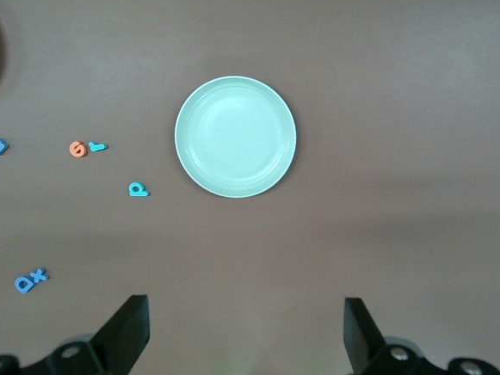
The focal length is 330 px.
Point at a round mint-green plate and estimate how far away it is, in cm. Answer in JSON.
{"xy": [236, 130], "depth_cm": 56.1}
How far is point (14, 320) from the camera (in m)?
0.649
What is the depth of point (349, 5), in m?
0.522
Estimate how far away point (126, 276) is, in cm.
62.9
